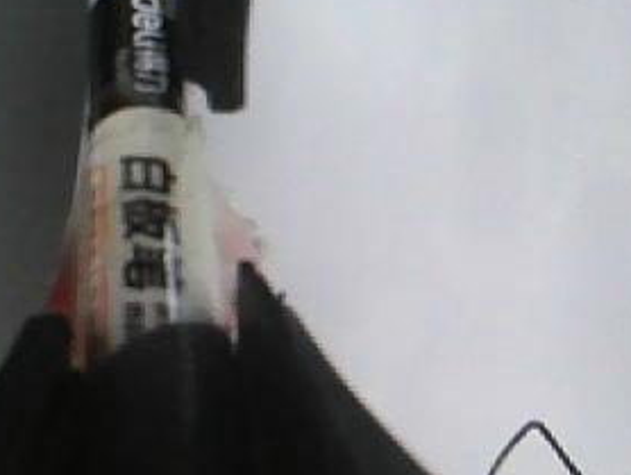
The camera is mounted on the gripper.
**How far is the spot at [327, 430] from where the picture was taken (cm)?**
That's 9.0 centimetres.

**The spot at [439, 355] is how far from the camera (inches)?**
14.8 inches or so.

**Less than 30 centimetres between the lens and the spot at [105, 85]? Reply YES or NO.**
YES

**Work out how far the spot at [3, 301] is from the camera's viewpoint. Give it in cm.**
The spot at [3, 301] sits about 112.8 centimetres away.

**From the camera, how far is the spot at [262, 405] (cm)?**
The depth is 9.7 centimetres.

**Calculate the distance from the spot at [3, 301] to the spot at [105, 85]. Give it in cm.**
That's roughly 102.8 centimetres.

